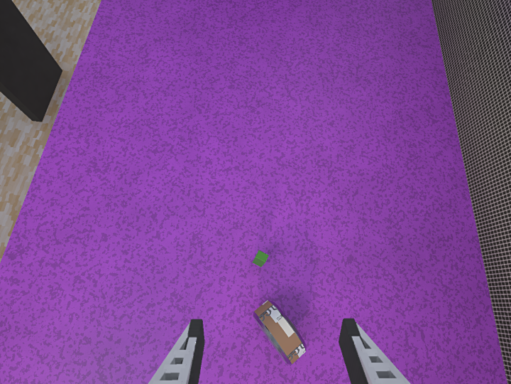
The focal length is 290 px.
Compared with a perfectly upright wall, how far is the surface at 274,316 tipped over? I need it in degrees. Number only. 57
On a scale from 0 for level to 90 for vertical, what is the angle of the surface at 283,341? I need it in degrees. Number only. 9
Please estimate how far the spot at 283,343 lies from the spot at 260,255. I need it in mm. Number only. 118
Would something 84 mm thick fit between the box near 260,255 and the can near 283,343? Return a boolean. False
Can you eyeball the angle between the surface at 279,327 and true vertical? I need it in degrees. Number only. 78
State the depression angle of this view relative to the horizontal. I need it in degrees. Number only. 69
